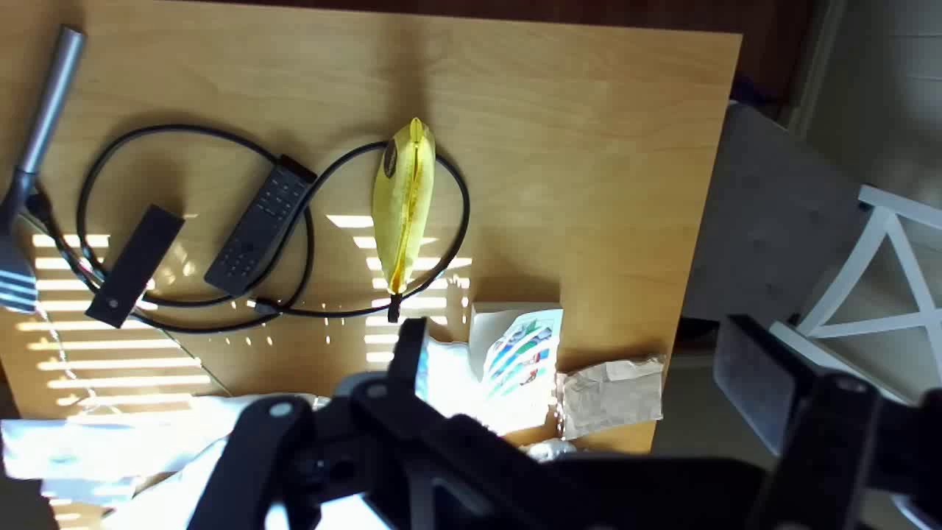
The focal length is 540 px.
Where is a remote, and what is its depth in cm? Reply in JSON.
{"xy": [257, 229], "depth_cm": 62.5}
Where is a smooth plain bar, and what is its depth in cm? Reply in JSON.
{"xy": [135, 266], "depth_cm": 59.8}
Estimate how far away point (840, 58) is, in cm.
138.0
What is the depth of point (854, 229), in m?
1.15
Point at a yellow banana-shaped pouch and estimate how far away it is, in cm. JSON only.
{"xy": [405, 206], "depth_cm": 60.3}
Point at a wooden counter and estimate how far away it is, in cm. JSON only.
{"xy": [589, 132], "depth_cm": 67.4}
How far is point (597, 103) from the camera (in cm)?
66.1
